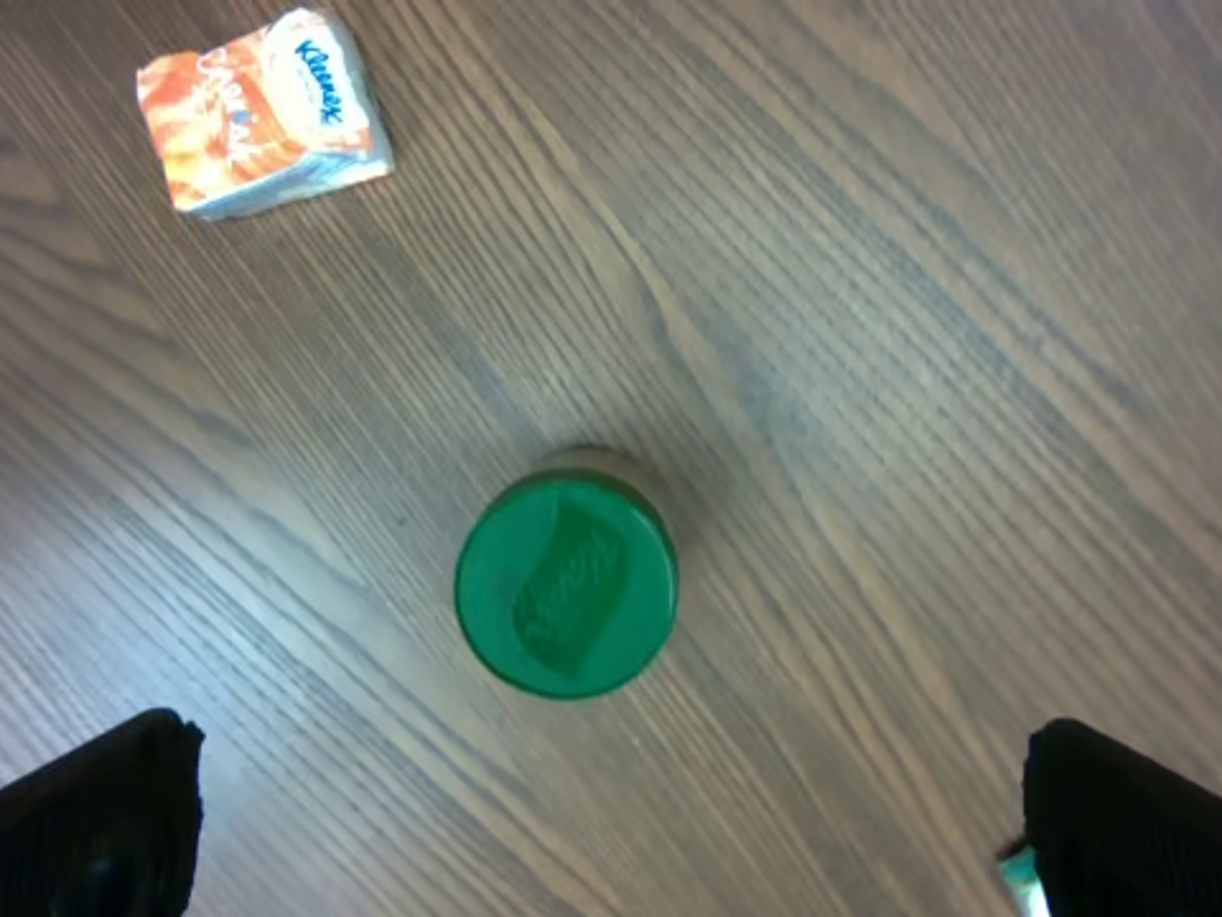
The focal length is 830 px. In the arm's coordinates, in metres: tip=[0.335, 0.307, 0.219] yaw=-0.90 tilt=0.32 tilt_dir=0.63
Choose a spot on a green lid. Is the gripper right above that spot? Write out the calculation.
Green lid: at (568, 564)
Where the gripper would land: (628, 523)
Gap right in the image: about -0.017 m
Gap up in the image: about -0.012 m
Image right, in the arm's axes = (cos(yaw), sin(yaw)) = (cos(-0.90), sin(-0.90)) = (0.622, -0.783)
Image up, in the arm's axes = (-sin(yaw), cos(yaw)) = (0.783, 0.622)
Move = gap right * image right + gap up * image up = -0.017 * (0.622, -0.783) + (-0.012) * (0.783, 0.622) = (-0.020, 0.006) m
Target = tip + move = (0.335, 0.307) + (-0.020, 0.006) = (0.315, 0.313) m
Length of the move = sqrt((-0.020)^2 + 0.006^2) = 0.021 m
Lined up (within 0.02 m)? 0.021 >= 0.02, so no
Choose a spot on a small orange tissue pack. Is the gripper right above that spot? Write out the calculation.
Small orange tissue pack: at (263, 115)
Where the gripper would land: (628, 523)
Gap right in the image: about -0.123 m
Gap up in the image: about 0.128 m
Image right, in the arm's axes = (cos(yaw), sin(yaw)) = (cos(-0.90), sin(-0.90)) = (0.622, -0.783)
Image up, in the arm's axes = (-sin(yaw), cos(yaw)) = (0.783, 0.622)
Move = gap right * image right + gap up * image up = -0.123 * (0.622, -0.783) + 0.128 * (0.783, 0.622) = (0.024, 0.176) m
Target = tip + move = (0.335, 0.307) + (0.024, 0.176) = (0.359, 0.483) m
Length of the move = sqrt(0.024^2 + 0.176^2) = 0.178 m
Lined up (within 0.02 m)? 0.178 >= 0.02, so no
